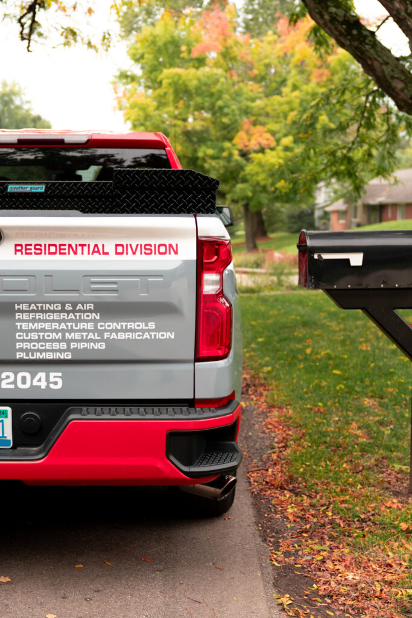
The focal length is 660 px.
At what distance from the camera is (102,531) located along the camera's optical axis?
4082 millimetres

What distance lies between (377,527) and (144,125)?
101ft

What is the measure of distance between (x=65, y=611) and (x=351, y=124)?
437 inches

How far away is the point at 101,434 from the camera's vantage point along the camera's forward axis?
123 inches

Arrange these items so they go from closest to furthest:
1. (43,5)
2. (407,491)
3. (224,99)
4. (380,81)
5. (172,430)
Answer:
1. (172,430)
2. (407,491)
3. (380,81)
4. (43,5)
5. (224,99)

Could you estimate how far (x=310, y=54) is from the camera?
1195 inches

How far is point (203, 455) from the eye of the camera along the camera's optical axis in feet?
10.8

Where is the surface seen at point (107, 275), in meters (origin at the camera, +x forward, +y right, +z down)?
(3.15, -0.47, -0.16)

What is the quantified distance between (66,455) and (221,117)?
105ft

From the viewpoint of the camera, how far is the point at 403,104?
290 inches

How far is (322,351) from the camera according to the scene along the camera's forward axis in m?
9.23

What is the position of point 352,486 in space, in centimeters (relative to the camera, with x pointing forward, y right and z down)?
(468, 103, 125)

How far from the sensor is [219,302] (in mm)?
3227

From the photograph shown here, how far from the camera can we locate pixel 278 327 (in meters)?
11.7

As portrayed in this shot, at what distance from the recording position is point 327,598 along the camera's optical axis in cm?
333

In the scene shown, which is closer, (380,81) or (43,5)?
(380,81)

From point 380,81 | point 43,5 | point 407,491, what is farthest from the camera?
point 43,5

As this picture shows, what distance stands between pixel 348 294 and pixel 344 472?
1.73 m

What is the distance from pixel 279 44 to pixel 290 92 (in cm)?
280

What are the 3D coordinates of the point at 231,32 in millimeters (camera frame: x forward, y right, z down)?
(33219, 1296, -13816)

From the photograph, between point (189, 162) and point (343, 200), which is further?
point (343, 200)

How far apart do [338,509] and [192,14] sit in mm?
10230

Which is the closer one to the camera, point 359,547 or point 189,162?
point 359,547
